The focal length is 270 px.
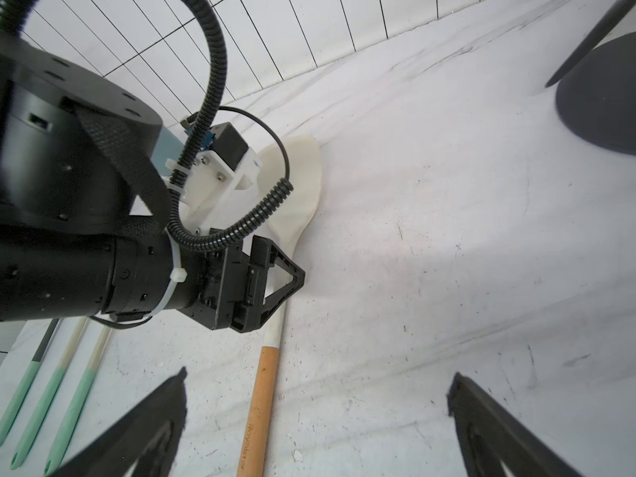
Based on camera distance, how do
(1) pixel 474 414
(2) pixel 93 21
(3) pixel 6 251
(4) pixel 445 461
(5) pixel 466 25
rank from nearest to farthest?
1. (1) pixel 474 414
2. (3) pixel 6 251
3. (4) pixel 445 461
4. (5) pixel 466 25
5. (2) pixel 93 21

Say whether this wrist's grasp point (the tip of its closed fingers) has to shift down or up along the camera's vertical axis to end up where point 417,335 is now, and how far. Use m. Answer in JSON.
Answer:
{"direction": "down", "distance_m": 0.023}

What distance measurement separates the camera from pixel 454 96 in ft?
1.02

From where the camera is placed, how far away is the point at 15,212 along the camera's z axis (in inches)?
4.46

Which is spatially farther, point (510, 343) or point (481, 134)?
point (481, 134)

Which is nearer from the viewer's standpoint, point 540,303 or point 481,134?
point 540,303

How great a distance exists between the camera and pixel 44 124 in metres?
0.11

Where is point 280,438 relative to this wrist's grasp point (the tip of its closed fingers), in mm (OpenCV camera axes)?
(-34, 108, 132)

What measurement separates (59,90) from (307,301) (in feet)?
0.73

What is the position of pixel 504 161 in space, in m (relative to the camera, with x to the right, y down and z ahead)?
(0.174, -0.067, 0.248)

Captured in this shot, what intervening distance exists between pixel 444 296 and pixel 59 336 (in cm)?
60.0

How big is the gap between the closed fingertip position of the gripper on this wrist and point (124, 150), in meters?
0.12

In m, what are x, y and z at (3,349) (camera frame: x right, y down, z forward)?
(-0.633, 0.209, 0.539)

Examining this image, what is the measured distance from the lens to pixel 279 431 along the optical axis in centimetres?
23.0

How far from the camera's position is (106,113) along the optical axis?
115 mm

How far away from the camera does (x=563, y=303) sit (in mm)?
185

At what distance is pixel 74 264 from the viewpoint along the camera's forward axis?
13.7 centimetres

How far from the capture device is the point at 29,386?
1.384ft

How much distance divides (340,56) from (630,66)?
0.39m

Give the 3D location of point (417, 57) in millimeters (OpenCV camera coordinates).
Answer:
(138, -234, 369)

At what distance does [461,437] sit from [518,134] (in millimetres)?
269

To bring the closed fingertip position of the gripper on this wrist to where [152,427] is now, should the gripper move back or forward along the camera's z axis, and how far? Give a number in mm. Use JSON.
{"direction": "back", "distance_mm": 21}

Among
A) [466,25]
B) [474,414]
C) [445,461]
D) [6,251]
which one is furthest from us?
[466,25]

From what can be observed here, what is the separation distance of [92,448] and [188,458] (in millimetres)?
253

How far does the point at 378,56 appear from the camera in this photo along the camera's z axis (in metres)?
0.41

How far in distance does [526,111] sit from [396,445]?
0.998 feet

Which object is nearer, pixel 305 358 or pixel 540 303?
pixel 540 303
